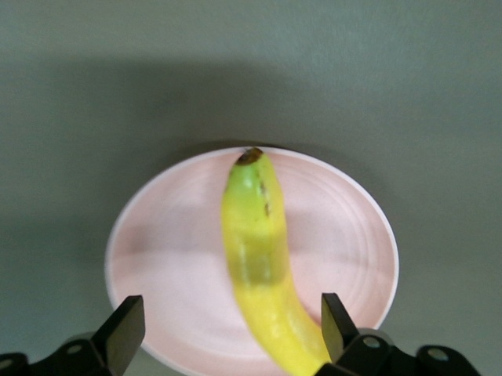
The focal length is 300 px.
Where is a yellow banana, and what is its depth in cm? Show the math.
Position in the image: (259, 251)
Endpoints: (230, 277), (288, 260)
Size in the image = sqrt((288 - 230)**2 + (277 - 260)**2) = 60 px
True size ~ 3.9 cm
Depth = focal length * true size / size in the image = 300 * 3.9 / 60 = 19.5 cm
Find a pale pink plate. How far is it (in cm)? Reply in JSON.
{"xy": [158, 236], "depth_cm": 21.3}
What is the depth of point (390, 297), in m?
0.215
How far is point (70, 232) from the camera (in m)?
0.225
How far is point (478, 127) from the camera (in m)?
0.198
